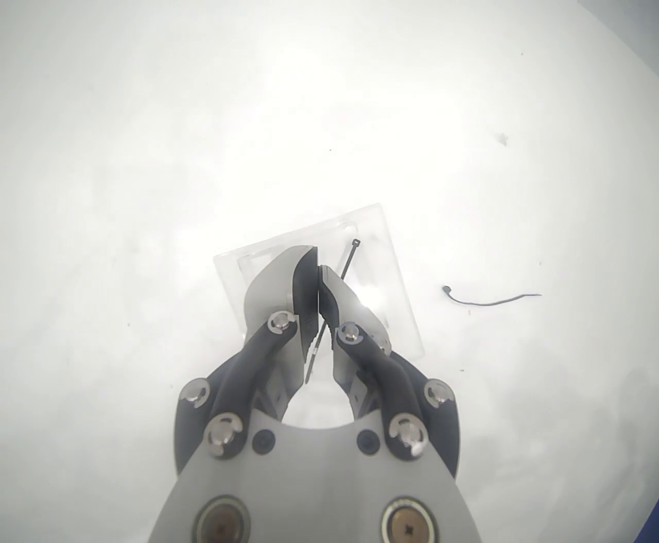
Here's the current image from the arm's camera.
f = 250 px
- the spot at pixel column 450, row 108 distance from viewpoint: 18.4 cm
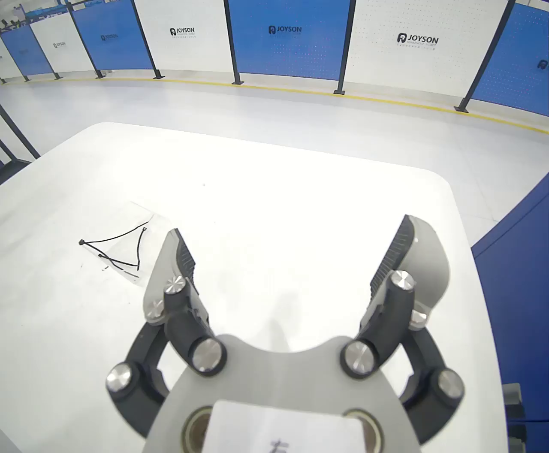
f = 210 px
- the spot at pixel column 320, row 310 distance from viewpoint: 25.3 cm
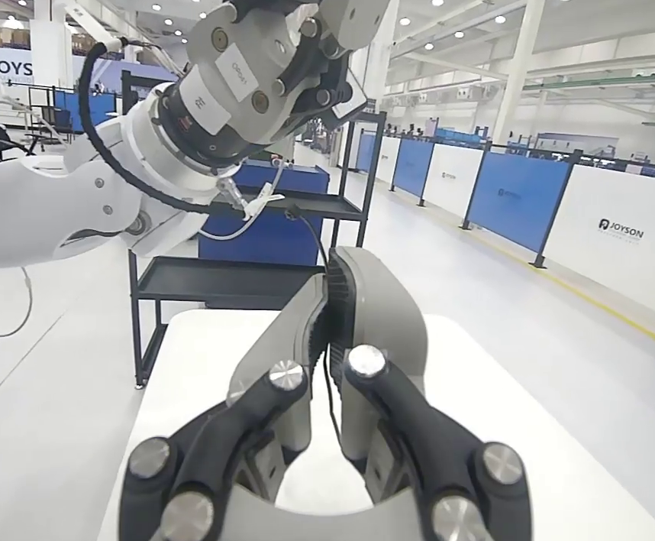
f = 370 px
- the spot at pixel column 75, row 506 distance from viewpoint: 86.9 cm
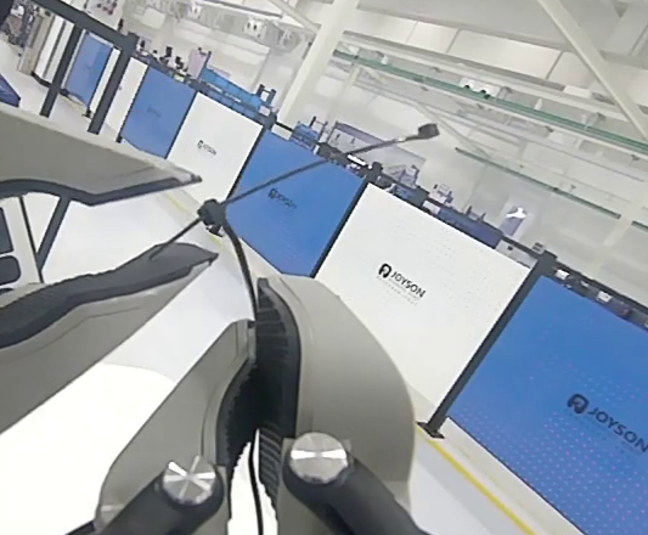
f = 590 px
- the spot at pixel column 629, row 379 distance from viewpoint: 288.1 cm
